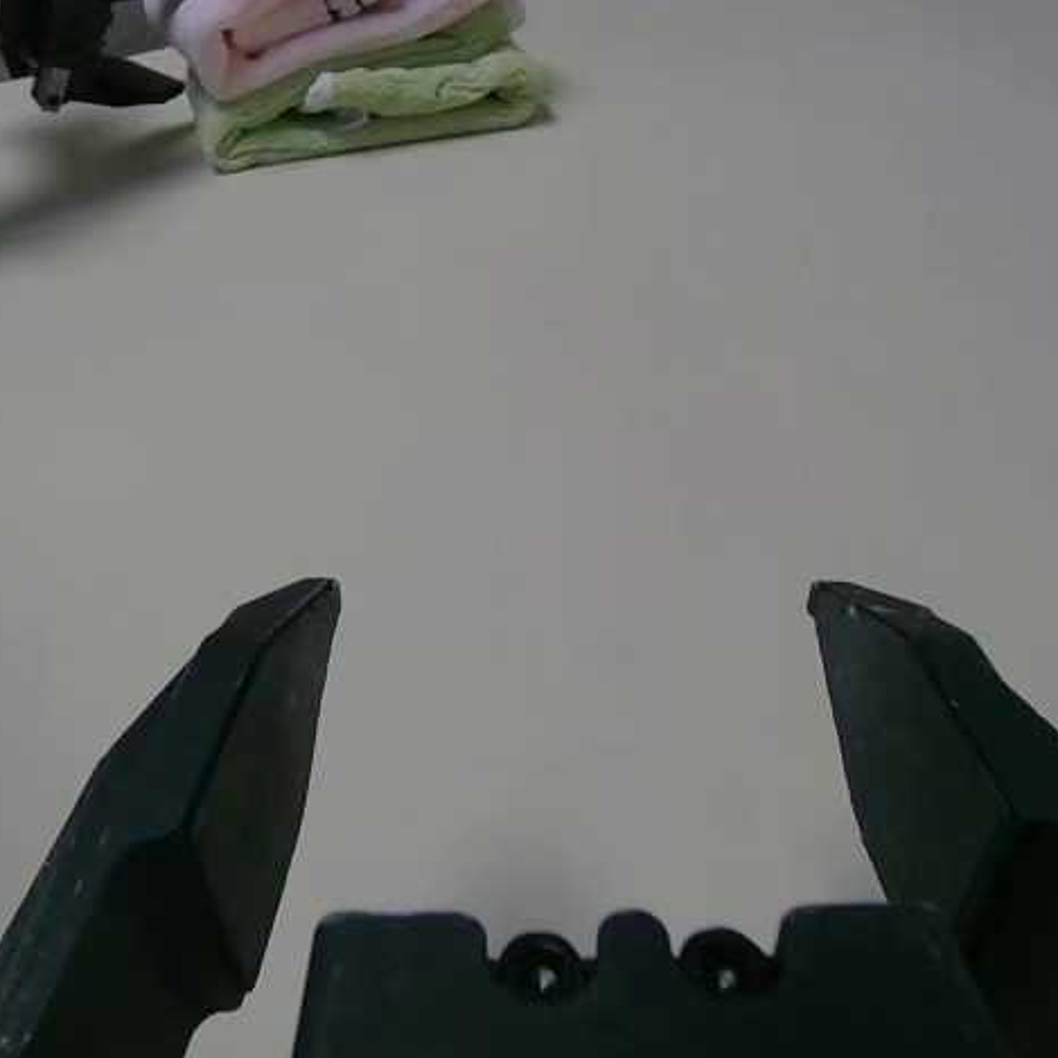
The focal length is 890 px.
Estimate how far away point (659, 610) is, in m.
0.23
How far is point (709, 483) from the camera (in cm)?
26.1
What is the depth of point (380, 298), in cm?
34.9
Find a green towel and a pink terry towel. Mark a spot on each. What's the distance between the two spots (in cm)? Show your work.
Green towel: pixel (461, 80), depth ≈ 48.2 cm
Pink terry towel: pixel (242, 41), depth ≈ 44.8 cm
Difference across the image ≈ 11.1 cm
Depth difference = 48.2 - 44.8 = 3.4 cm
Straight-line distance = √(difference across the image² + depth difference²) = √(11.1² + 3.4²) = 11.6 cm
